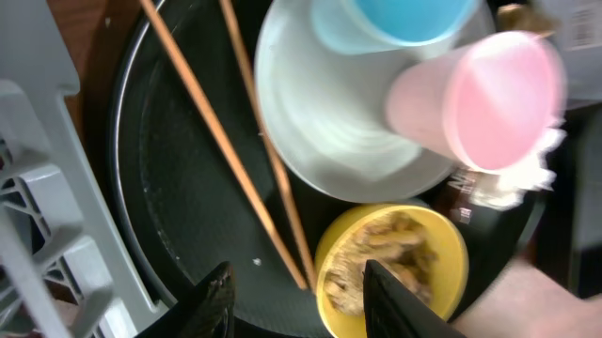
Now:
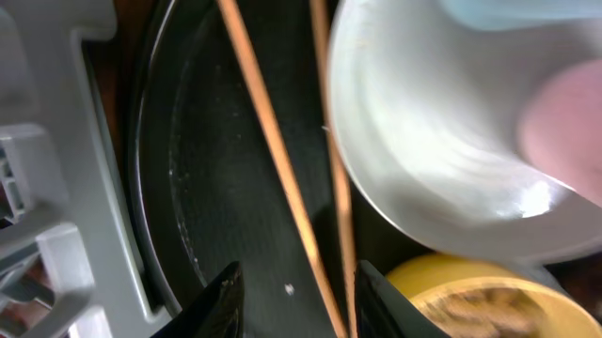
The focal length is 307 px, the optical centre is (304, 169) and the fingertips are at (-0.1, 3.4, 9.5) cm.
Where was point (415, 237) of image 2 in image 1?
[339, 197]
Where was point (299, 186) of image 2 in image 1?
[250, 179]
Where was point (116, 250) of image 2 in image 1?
[119, 256]
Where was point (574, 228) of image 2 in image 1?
[429, 169]
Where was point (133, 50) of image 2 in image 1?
[106, 100]
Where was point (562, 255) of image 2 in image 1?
[426, 187]
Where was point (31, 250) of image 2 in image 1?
[61, 262]
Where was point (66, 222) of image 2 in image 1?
[84, 236]
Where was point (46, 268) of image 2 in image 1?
[72, 276]
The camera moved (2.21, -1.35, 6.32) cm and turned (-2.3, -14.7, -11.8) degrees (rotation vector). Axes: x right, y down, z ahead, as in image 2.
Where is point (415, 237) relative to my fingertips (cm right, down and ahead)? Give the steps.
In image 1: (339, 197)
Lens distortion: small
Corrected for the turn = (339, 197) rotated by (2.3, 14.7, 11.8) degrees = (416, 201)
Parallax in y = 201 - 237 = -36 px
Pixels from centre = 201 - 169 = 32 px
Depth = (focal length * move down - pixels from centre * move ahead) / parallax = (307 * (-1.35) - 32 * 6.32) / (-36) = (-414.45 - 202.24) / (-36) = -616.69 / (-36) = 17.1 cm
Right of the camera = (x - centre x) * depth / focal length = (415 - 304) * 17.1 / 307 = 6.2 cm
Down from the camera = (y - centre y) * depth / focal length = (237 - 169) * 17.1 / 307 = 3.8 cm
From the fingertips = (right, down, depth) - fingertips = (6.2, 3.8, 17.1) - (-0.1, 3.4, 9.5) = (6.3, 0.4, 7.6) cm
Between the fingers? no
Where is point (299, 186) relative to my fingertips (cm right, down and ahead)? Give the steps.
In image 1: (250, 179)
Lens distortion: small
Corrected for the turn = (250, 179) rotated by (2.3, 14.7, 11.8) degrees = (329, 164)
Parallax in x = 329 - 299 = 30 px
Pixels from centre = 329 - 304 = 25 px
Depth = (focal length * move right - pixels from centre * move ahead) / parallax = (307 * 2.21 - 25 * 6.32) / 30 = (678.47 - 158) / 30 = 520.47 / 30 = 17.3 cm
Right of the camera = (x - centre x) * depth / focal length = (299 - 304) * 17.3 / 307 = -0.3 cm
Down from the camera = (y - centre y) * depth / focal length = (186 - 169) * 17.3 / 307 = 1.0 cm
From the fingertips = (right, down, depth) - fingertips = (-0.3, 1.0, 17.3) - (-0.1, 3.4, 9.5) = (-0.2, -2.4, 7.8) cm
Between the fingers? no
